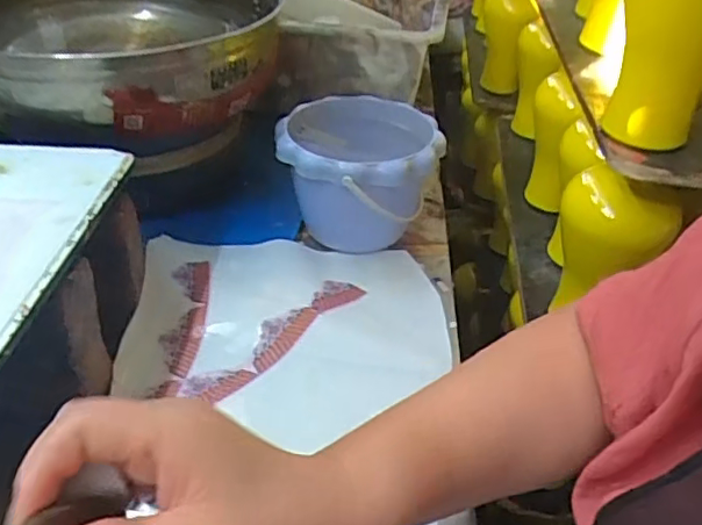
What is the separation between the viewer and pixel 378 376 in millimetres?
538

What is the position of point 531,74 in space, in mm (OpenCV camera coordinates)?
(287, -298, 1062)

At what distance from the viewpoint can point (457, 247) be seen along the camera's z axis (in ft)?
4.252

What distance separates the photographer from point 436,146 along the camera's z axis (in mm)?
618

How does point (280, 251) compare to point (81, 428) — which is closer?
point (81, 428)

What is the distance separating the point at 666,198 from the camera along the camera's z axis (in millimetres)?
577

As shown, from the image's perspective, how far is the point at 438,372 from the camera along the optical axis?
1.800 feet

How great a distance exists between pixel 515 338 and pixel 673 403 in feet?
0.402

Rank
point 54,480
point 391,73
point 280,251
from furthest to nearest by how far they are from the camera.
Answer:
1. point 391,73
2. point 280,251
3. point 54,480

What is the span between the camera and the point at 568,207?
24.52 inches

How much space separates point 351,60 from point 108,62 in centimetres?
39.4

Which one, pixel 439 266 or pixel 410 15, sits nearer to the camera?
pixel 439 266

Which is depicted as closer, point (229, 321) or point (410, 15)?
point (229, 321)

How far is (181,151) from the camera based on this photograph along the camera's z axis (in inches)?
25.72

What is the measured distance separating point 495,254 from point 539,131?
0.522 meters

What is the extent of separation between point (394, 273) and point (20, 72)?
1.208 ft

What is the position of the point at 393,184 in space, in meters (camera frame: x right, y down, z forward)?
(0.038, -0.070, 0.596)

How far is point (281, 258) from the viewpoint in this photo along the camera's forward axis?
65.2 cm

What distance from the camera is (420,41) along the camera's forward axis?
84.1 cm

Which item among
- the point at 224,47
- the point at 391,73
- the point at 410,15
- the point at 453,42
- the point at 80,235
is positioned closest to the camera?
the point at 80,235

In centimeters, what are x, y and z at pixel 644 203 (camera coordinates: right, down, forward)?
(25.6, -5.1, 58.5)

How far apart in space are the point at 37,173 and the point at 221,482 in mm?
353

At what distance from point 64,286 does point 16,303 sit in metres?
0.040
